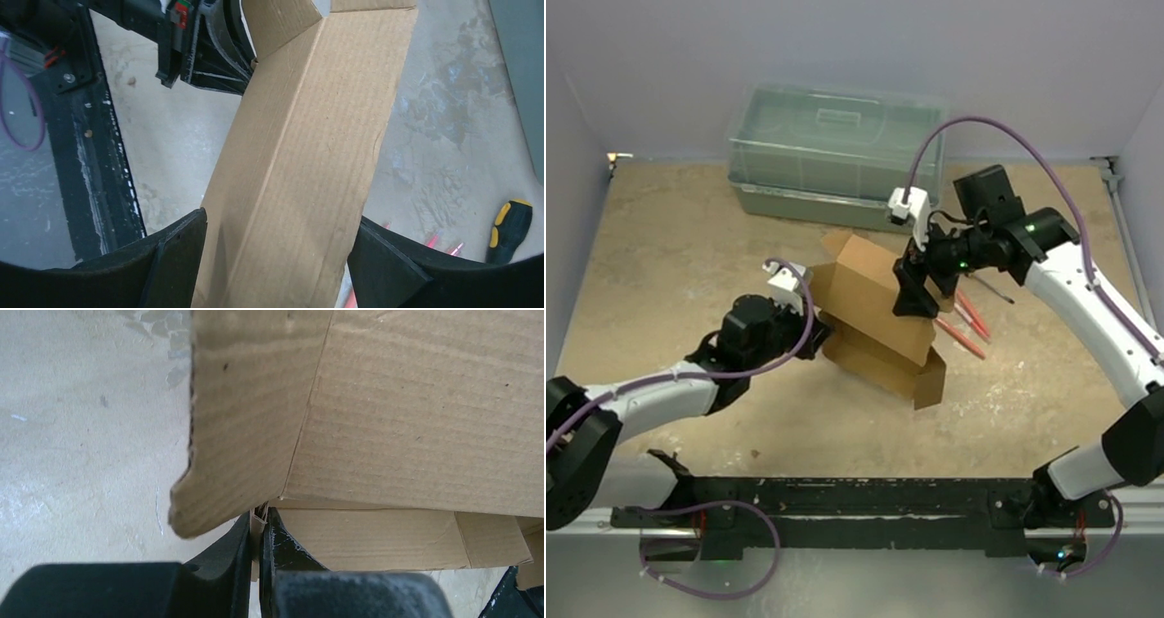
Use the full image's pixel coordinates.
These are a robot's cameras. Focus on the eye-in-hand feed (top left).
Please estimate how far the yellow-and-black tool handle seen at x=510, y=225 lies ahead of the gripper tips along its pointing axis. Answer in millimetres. 72 mm
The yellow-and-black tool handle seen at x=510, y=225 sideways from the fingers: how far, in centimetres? 25.9 cm right
